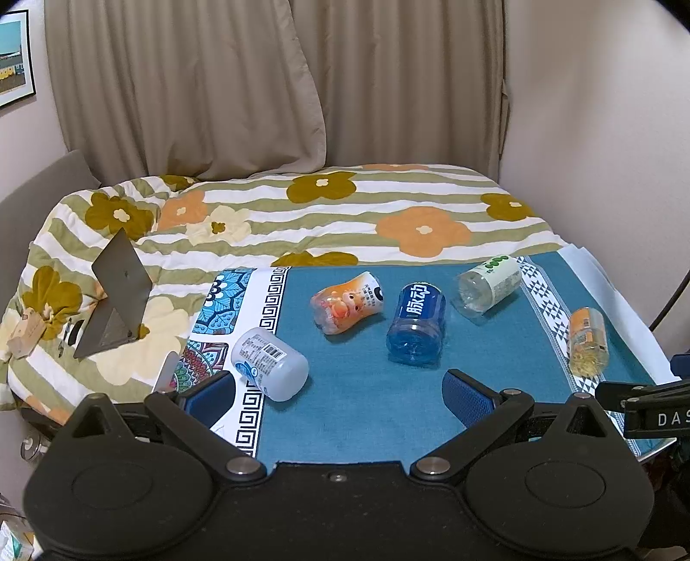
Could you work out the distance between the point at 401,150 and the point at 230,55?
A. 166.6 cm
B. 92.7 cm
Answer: B. 92.7 cm
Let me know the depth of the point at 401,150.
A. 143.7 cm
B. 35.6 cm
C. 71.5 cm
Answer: A. 143.7 cm
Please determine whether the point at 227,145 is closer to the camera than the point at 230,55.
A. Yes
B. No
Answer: B. No
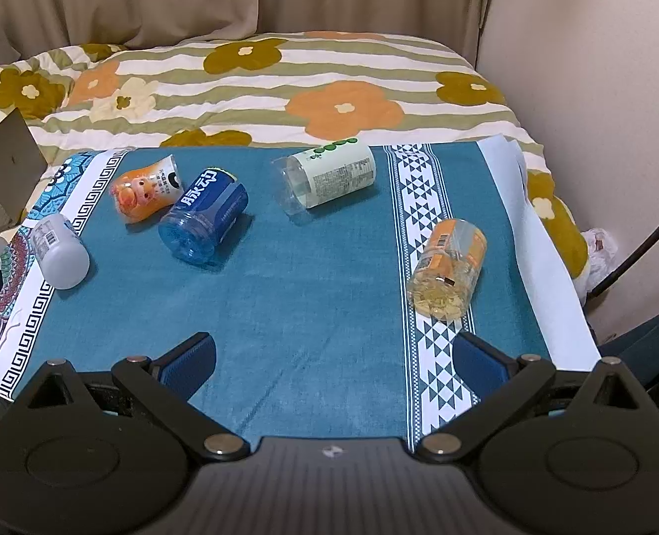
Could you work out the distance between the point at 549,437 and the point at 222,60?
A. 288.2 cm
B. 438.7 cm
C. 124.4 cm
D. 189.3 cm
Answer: C. 124.4 cm
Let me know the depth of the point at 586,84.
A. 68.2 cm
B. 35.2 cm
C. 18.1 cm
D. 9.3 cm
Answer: A. 68.2 cm
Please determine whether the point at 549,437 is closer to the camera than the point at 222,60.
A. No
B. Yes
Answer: B. Yes
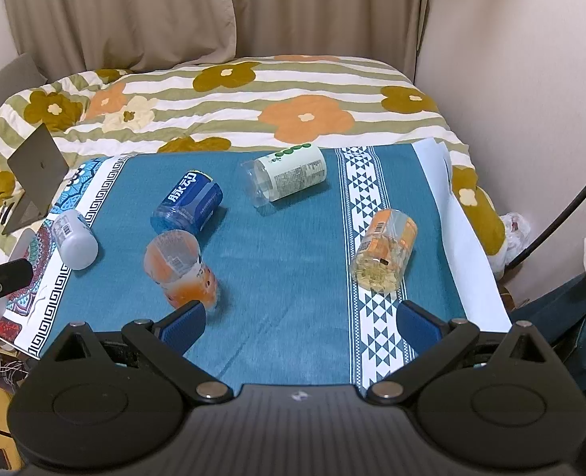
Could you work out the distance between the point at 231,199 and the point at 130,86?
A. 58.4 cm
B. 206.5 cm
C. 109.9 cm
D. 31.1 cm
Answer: C. 109.9 cm
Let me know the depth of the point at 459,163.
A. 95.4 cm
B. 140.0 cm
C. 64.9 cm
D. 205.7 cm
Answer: C. 64.9 cm
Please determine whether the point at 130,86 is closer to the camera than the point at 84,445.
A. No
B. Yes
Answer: A. No
